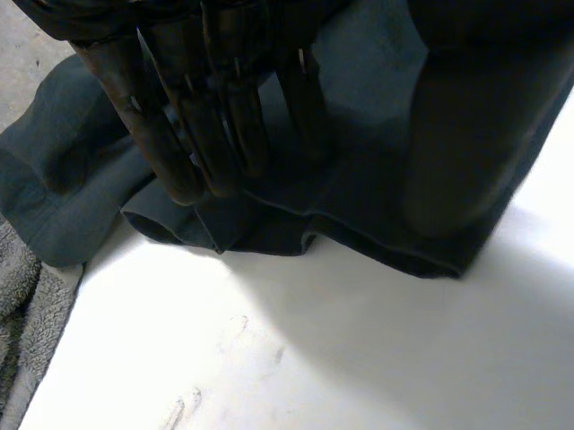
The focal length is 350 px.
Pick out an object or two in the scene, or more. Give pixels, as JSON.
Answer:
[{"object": "garment", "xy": [54, 198]}, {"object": "grey cloth", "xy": [22, 305]}]

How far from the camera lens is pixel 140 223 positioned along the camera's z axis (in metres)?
0.19

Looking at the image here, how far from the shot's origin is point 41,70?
0.50m
